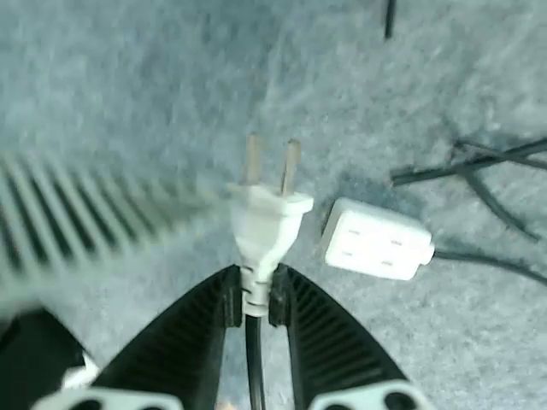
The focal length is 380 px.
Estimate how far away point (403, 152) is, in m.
0.19
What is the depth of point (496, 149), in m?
0.19
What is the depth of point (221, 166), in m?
0.19
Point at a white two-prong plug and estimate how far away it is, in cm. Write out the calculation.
Location: (268, 213)
Endpoints: (231, 222), (297, 231)
Apparent size = √((297 - 231)² + (231 - 222)²) = 67 px
True size ≈ 2.3 cm
Distance = focal length × true size / apparent size = 380 × 2.3 / 67 = 13.0 cm
